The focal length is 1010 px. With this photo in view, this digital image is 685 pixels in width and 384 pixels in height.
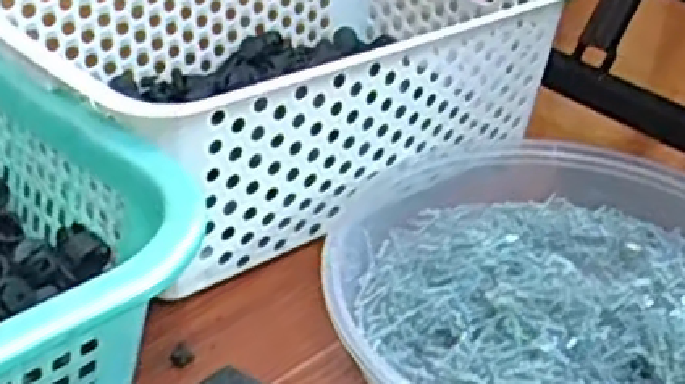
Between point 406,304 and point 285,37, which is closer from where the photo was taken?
point 406,304

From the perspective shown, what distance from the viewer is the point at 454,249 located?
0.503 meters

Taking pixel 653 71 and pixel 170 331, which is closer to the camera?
pixel 170 331

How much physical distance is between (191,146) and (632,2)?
447 mm

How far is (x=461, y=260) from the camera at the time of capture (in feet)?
1.616

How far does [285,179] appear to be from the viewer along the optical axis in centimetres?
47.9

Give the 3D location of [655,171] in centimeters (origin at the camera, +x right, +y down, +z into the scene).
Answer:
(17.3, -1.1, 54.7)

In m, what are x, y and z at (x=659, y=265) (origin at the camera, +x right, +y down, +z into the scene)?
(0.160, 0.037, 0.501)

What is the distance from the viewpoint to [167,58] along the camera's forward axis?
0.635 m

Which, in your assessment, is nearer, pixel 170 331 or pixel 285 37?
pixel 170 331

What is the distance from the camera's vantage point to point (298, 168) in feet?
1.577

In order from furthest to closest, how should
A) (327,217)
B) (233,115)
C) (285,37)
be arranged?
(285,37) → (327,217) → (233,115)

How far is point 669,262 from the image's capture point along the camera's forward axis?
0.506m

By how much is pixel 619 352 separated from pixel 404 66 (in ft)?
0.564

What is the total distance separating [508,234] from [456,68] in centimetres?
9.2

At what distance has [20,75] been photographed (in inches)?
17.72

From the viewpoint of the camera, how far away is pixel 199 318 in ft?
1.570

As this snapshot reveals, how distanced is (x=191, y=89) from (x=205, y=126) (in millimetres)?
178

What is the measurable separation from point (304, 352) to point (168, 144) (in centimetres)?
11.7

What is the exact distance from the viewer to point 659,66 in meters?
1.459

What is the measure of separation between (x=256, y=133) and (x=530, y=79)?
0.202 m

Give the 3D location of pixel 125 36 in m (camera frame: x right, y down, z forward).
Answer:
(-0.130, -0.094, 0.610)

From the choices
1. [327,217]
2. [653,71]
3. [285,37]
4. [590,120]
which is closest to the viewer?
[327,217]
